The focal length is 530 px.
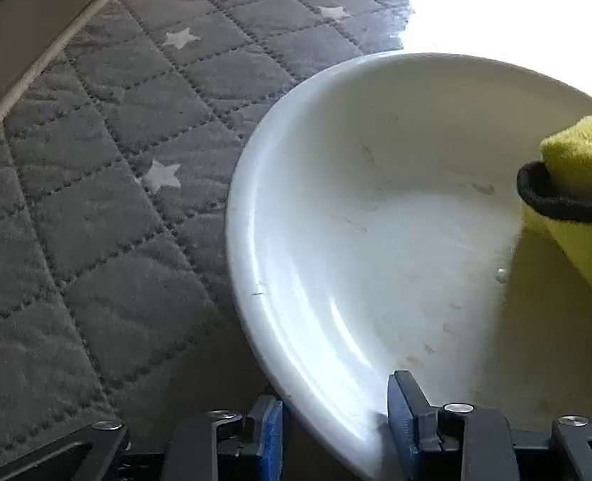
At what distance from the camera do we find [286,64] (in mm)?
300

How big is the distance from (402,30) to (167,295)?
0.245 meters

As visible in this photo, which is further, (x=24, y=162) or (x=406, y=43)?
(x=406, y=43)

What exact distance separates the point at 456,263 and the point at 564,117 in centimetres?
9.4

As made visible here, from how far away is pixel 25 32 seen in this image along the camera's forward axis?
1498 mm

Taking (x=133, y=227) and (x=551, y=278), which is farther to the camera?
(x=133, y=227)

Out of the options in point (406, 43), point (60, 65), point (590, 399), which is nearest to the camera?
point (590, 399)

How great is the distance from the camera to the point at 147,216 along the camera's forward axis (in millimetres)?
226

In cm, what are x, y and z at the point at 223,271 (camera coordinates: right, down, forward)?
(-2.9, 1.2, 21.1)

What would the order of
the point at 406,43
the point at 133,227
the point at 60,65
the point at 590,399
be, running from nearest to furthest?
the point at 590,399 → the point at 133,227 → the point at 60,65 → the point at 406,43

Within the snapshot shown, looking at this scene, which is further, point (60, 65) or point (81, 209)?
point (60, 65)

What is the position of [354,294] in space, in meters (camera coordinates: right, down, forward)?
(0.020, 0.018, 0.181)

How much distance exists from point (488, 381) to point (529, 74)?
145mm

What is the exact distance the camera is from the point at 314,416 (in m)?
0.123

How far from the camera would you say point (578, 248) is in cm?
17.1

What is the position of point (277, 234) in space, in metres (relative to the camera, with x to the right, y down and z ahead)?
(-0.006, -0.002, 0.169)

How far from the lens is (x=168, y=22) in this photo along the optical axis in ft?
1.076

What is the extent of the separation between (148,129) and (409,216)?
0.139 m

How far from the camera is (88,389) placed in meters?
0.177

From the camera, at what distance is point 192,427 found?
9.4cm

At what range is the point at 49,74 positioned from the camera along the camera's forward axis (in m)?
0.288

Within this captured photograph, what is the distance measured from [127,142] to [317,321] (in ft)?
0.486

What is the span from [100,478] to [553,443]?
7.9 cm
